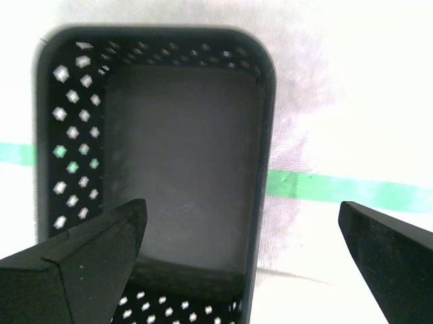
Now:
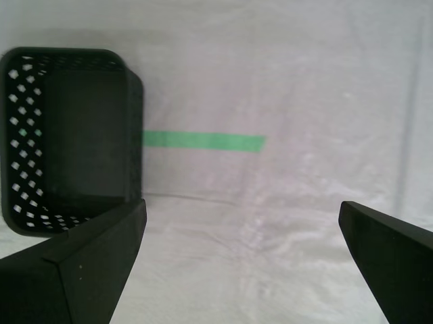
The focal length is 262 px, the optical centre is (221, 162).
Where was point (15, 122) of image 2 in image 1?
[61, 153]
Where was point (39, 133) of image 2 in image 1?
[95, 165]
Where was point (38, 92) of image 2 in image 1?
[97, 102]
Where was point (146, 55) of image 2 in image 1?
[274, 41]
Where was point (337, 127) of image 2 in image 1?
out of view
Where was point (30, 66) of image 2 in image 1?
[88, 60]
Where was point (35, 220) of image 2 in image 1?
hidden
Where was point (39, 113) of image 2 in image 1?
[96, 134]
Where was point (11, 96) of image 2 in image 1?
[56, 112]
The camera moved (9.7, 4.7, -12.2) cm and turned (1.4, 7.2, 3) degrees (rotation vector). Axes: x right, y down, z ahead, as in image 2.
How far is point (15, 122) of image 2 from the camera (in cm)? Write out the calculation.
In image 1: (61, 153)
Lens distortion: small
Without the rotation = (61, 153) rotated by (-1.4, -7.2, -3) degrees = (12, 169)
Shift in y = 169 - 122 = 47 px
Pixels from centre = 169 - 162 = 7 px
Depth = (focal length × move down - pixels from centre × move ahead) / shift = (262 × 4.7 - 7 × (-12.2)) / 47 = (1231.4 - (-85.4)) / 47 = 1316.8 / 47 = 28.0 cm
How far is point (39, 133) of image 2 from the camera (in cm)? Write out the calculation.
In image 1: (95, 165)
Lens distortion: small
Without the rotation = (95, 165) rotated by (-1.4, -7.2, -3) degrees = (52, 180)
Shift in y = 180 - 133 = 47 px
Pixels from centre = 180 - 162 = 18 px
Depth = (focal length × move down - pixels from centre × move ahead) / shift = (262 × 4.7 - 18 × (-12.2)) / 47 = (1231.4 - (-219.6)) / 47 = 1451 / 47 = 30.9 cm
